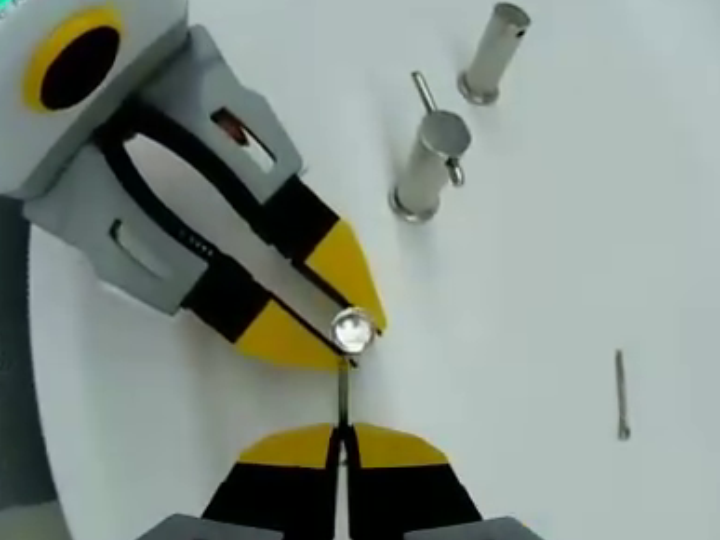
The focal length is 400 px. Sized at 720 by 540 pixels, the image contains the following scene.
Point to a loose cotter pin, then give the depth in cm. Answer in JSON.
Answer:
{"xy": [622, 393], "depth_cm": 17.9}

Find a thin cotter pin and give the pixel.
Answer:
(343, 390)

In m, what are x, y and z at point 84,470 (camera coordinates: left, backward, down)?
(0.142, -0.151, 0.109)

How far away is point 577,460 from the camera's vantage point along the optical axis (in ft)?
0.559

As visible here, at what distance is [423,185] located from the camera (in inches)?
6.19

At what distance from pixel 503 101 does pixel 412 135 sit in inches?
2.65

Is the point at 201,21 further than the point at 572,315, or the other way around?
the point at 201,21

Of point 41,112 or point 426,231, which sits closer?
point 41,112

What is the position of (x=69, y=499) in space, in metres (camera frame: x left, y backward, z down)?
(0.156, -0.145, 0.130)

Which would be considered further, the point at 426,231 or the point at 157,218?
the point at 426,231

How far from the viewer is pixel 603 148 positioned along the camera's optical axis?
0.214 m

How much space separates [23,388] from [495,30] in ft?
1.132

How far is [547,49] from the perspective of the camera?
9.08 inches

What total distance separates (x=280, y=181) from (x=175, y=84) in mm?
48

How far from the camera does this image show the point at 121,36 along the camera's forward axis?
6.5 centimetres

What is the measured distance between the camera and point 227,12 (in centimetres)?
22.0

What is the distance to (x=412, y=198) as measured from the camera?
6.80 inches

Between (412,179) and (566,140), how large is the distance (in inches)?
4.97

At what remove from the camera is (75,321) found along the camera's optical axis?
168 mm
